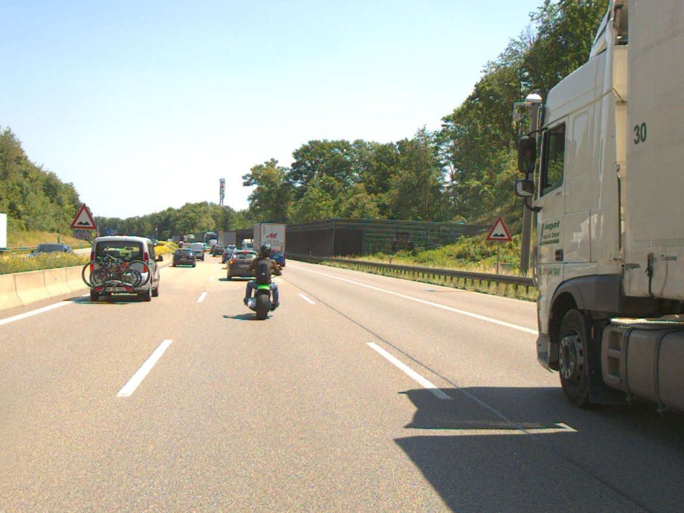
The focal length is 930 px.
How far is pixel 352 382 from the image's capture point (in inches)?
437

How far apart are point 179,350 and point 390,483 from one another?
26.8ft

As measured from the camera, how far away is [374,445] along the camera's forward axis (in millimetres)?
7493

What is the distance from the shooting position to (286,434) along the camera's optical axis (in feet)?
25.6

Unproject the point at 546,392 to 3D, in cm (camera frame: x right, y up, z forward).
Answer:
(227, -145, 1056)

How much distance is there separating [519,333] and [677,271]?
11343mm

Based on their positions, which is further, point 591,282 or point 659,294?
point 591,282

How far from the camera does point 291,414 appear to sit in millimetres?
8780

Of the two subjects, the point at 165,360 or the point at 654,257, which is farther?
the point at 165,360

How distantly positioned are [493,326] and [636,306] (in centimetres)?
1219

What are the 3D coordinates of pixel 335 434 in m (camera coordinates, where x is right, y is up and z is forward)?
(-0.06, -1.44, 7.90)

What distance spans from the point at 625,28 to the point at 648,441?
3501 millimetres

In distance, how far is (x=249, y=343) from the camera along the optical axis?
15.4 metres

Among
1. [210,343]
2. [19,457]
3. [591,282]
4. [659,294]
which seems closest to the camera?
[19,457]

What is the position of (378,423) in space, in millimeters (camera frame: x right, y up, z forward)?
(330, -1437, 8436)

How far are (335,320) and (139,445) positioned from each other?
1388cm

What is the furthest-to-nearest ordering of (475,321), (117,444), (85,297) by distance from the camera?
(85,297), (475,321), (117,444)

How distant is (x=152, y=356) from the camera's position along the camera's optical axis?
43.0ft

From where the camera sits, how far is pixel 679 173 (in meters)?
7.43

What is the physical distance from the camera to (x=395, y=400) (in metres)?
9.71

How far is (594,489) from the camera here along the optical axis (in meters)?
6.29

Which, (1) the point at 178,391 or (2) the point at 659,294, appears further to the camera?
(1) the point at 178,391

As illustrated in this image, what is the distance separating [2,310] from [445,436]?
51.6 ft
